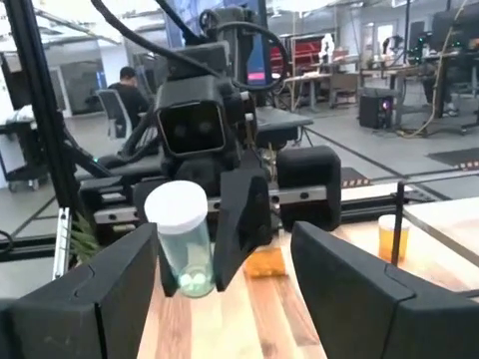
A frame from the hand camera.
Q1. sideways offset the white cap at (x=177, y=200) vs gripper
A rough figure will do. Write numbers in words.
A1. two centimetres to the left

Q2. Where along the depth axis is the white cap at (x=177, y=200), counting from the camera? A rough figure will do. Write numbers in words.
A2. fourteen centimetres

